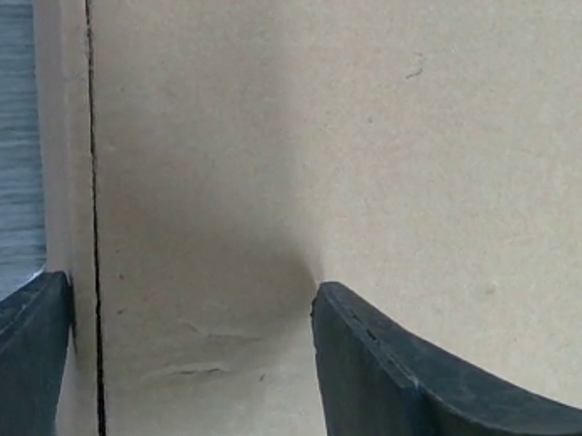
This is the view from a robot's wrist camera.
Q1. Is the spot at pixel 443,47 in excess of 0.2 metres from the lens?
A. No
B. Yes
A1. A

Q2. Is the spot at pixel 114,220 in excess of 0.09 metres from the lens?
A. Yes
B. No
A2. A

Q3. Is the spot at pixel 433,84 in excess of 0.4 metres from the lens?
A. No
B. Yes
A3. A

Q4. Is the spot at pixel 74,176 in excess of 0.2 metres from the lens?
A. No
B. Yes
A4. A

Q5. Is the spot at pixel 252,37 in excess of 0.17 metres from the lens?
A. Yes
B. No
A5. B

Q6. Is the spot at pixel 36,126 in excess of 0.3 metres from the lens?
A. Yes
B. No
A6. B

